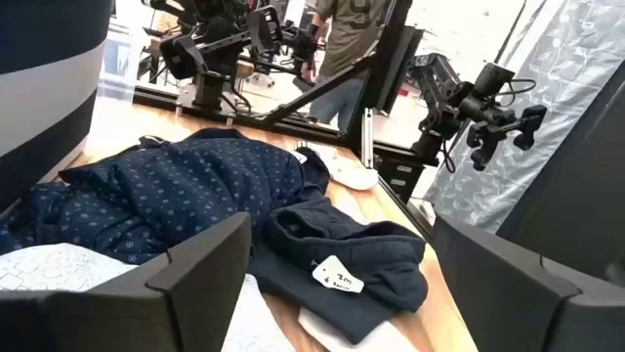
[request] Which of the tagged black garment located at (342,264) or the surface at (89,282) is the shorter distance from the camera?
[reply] It's the surface at (89,282).
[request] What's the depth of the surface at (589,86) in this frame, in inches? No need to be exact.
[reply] Approximately 73 inches.
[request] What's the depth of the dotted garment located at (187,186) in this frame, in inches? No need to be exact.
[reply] Around 13 inches.
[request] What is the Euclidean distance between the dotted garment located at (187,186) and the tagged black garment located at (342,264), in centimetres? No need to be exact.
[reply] Close to 18 centimetres.
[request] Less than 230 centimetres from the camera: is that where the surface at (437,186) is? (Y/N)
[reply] N
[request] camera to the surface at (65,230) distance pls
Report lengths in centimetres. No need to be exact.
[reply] Estimated at 26 centimetres.
